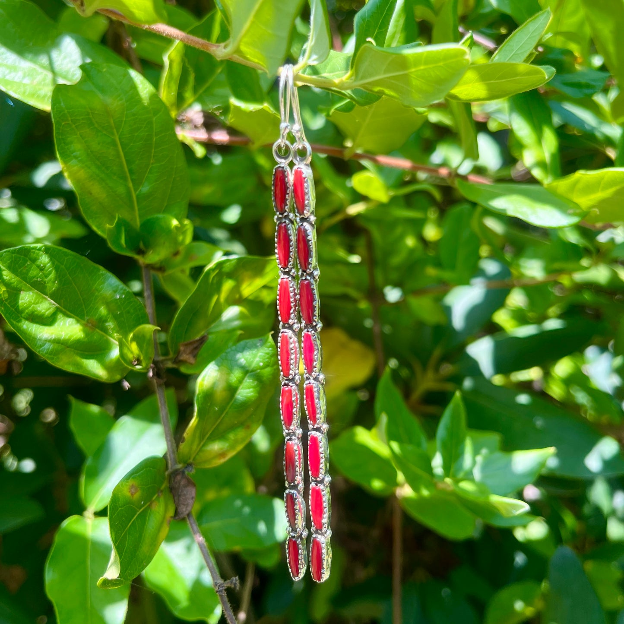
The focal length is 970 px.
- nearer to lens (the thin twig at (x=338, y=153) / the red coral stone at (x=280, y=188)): the red coral stone
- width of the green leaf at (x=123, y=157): 2.3 cm
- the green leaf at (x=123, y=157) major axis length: 4.1 cm
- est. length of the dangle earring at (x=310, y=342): 10.5 cm
